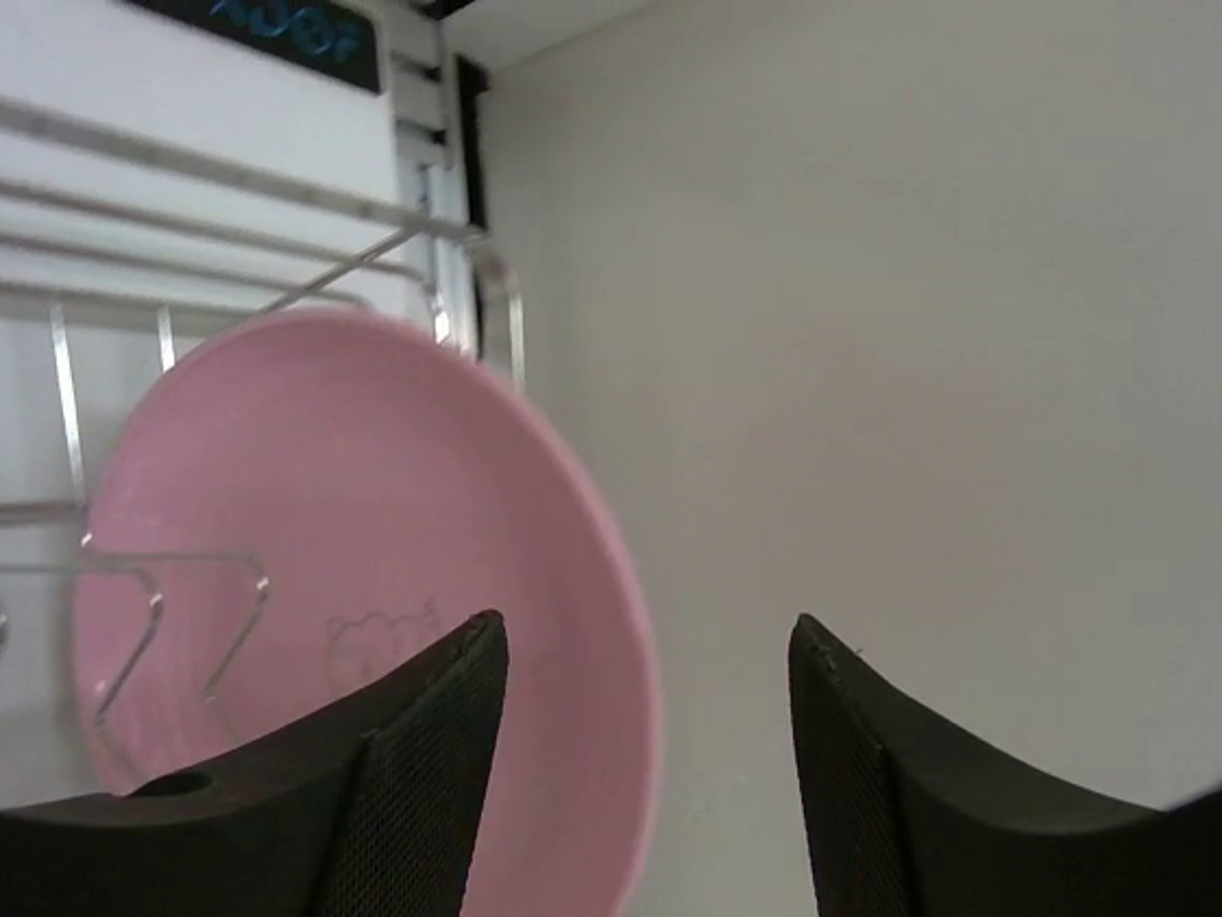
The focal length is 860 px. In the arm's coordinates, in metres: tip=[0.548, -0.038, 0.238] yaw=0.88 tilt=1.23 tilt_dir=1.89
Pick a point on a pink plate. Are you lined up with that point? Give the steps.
Pink plate: at (312, 591)
Spot straight below the gripper: (155, 597)
Error right in the picture ~ 0.022 m
Error up in the picture ~ 0.002 m
Picture right, in the arm's axes = (cos(yaw), sin(yaw)) = (cos(0.88), sin(0.88)) = (0.637, 0.771)
Picture up, in the arm's axes = (-sin(yaw), cos(yaw)) = (-0.771, 0.637)
Move = error right * picture right + error up * picture up = 0.022 * (0.637, 0.771) + 0.002 * (-0.771, 0.637) = (0.012, 0.018) m
Target = tip + move = (0.548, -0.038) + (0.012, 0.018) = (0.560, -0.020) m
Length of the move = sqrt(0.012**2 + 0.018**2) = 0.022 m
Lined up (within 0.02 m)? 0.022 >= 0.02, so no
